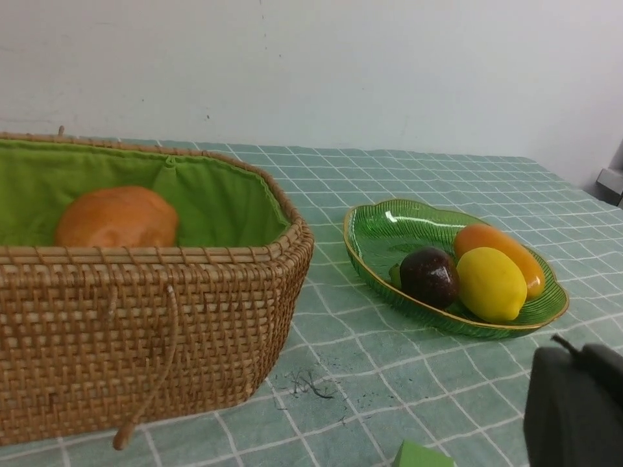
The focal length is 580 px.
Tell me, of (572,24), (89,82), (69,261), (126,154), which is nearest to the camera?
(69,261)

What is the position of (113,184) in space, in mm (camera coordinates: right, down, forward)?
(-150, -37, 458)

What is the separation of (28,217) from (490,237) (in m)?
0.438

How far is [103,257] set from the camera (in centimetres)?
32.3

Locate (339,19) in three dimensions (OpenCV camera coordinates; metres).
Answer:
(0.039, -0.297, 0.817)

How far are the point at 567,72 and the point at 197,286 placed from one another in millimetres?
967

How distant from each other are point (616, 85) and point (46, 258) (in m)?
1.169

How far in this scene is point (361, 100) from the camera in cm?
90.6

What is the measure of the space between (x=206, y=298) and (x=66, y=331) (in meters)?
0.075

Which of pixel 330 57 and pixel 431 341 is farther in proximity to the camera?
pixel 330 57

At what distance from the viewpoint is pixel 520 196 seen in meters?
0.952

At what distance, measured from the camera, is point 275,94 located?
83.9cm

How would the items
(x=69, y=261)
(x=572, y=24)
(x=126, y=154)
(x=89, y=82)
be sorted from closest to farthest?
(x=69, y=261) < (x=126, y=154) < (x=89, y=82) < (x=572, y=24)

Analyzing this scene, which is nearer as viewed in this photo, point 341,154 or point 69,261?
point 69,261

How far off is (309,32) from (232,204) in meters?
0.424

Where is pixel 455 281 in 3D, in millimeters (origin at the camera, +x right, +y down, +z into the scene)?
(138, 46, 552)

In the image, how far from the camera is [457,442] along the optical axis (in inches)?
16.67

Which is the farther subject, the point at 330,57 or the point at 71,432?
the point at 330,57

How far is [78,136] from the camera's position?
75.7 centimetres

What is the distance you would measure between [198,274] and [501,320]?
33.4cm

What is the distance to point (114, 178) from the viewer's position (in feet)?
1.494

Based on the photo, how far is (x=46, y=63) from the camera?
69.7cm

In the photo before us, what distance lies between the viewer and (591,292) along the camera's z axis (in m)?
0.688
